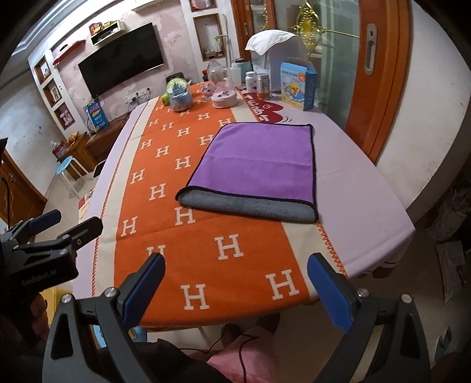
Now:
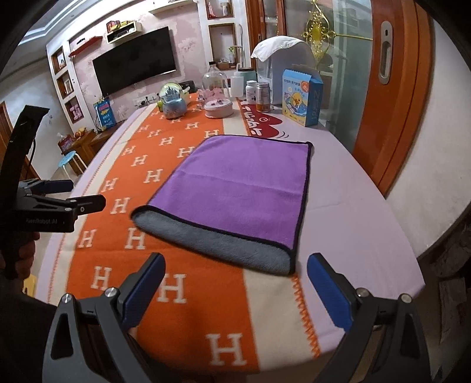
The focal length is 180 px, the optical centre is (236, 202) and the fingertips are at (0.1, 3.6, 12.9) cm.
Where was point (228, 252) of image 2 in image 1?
[269, 210]
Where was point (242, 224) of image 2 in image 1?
[273, 190]
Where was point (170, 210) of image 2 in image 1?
[212, 187]
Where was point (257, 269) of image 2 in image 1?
[291, 220]
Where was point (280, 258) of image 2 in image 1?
[307, 211]
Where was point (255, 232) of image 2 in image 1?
[284, 195]
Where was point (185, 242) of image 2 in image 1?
[232, 209]
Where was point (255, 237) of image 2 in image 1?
[285, 198]
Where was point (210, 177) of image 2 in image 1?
[237, 158]
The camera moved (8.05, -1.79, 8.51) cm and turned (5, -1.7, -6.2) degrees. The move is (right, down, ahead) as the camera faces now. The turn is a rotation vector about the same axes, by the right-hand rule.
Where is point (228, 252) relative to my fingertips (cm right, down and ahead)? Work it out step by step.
Match in image 1: (269, 210)
Lens distortion: small
Without the rotation = (269, 210) rotated by (-5, 1.7, 6.2) degrees = (273, 230)
Parallax in x = 273 - 228 = 45 px
Pixels from centre = 273 - 236 = 37 px
Depth = (focal length * move right - pixels from centre * move ahead) / parallax = (180 * 8.05 - 37 * 8.51) / 45 = (1449 - 314.87) / 45 = 1134.13 / 45 = 25.2 cm
Right of the camera = (x - centre x) * depth / focal length = (228 - 236) * 25.2 / 180 = -1.1 cm
Down from the camera = (y - centre y) * depth / focal length = (252 - 202) * 25.2 / 180 = 7.0 cm
Offset = (right, down, depth) - fingertips = (-1.1, 7.0, 25.2) - (0.1, 3.6, 12.9) = (-1.2, 3.4, 12.3) cm
Between the fingers? no
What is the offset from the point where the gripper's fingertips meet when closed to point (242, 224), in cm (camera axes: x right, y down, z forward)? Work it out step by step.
Match in image 1: (273, 190)
Lens distortion: small
Without the rotation = (273, 190) rotated by (-5, 1.7, 6.2) degrees = (279, 210)
Parallax in x = 279 - 242 = 37 px
Pixels from centre = 279 - 236 = 43 px
Depth = (focal length * move right - pixels from centre * move ahead) / parallax = (180 * 8.05 - 43 * 8.51) / 37 = (1449 - 365.93) / 37 = 1083.07 / 37 = 29.3 cm
Right of the camera = (x - centre x) * depth / focal length = (242 - 236) * 29.3 / 180 = 1.0 cm
Down from the camera = (y - centre y) * depth / focal length = (224 - 202) * 29.3 / 180 = 3.6 cm
Offset = (right, down, depth) - fingertips = (1.0, 3.6, 29.3) - (0.1, 3.6, 12.9) = (0.9, 0.0, 16.4) cm
Between the fingers? no
